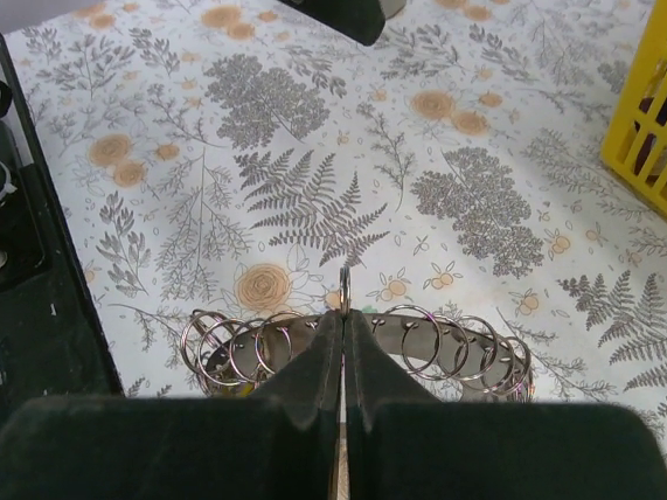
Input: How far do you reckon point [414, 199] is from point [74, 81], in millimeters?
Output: Close to 383 mm.
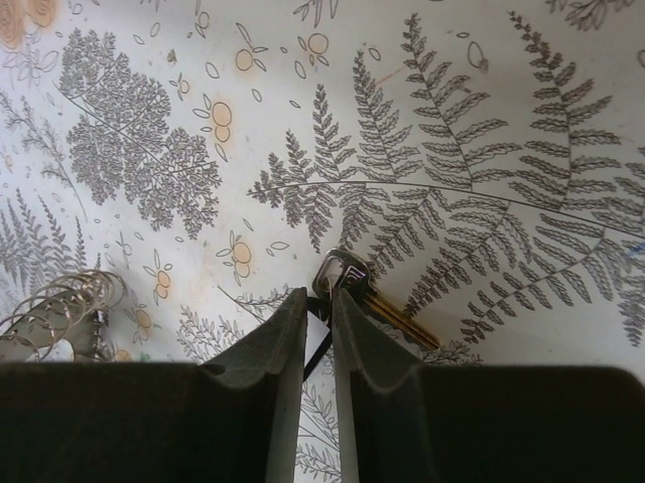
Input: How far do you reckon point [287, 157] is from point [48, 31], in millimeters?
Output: Close to 170 mm.
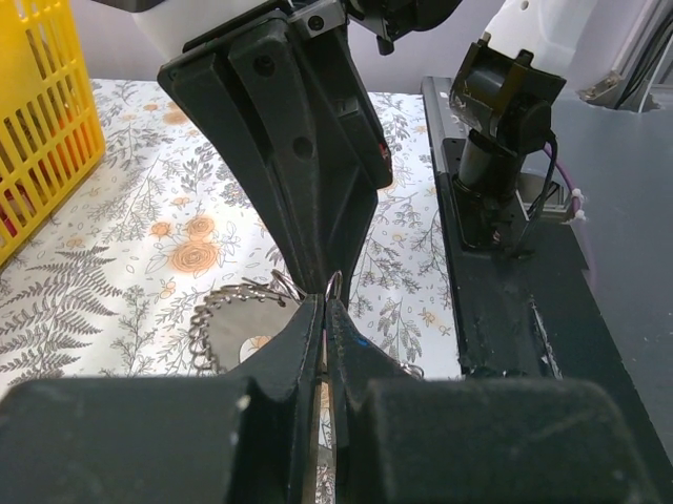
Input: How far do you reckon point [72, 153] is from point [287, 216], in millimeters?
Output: Close to 375 mm.
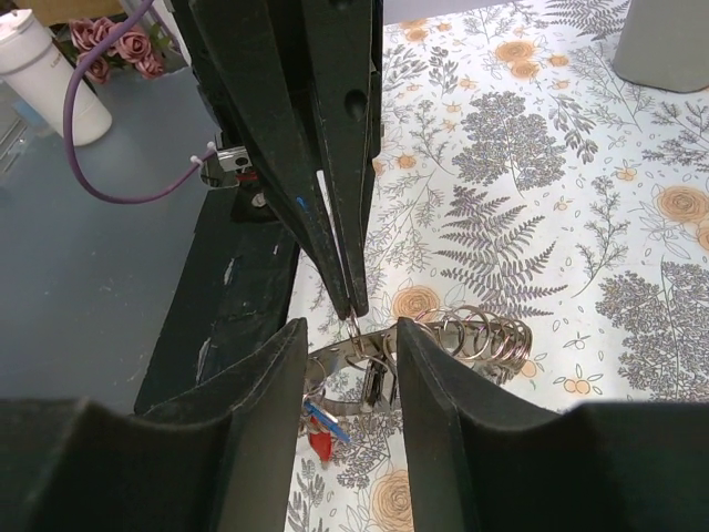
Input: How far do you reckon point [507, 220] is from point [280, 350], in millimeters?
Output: Close to 327 mm.
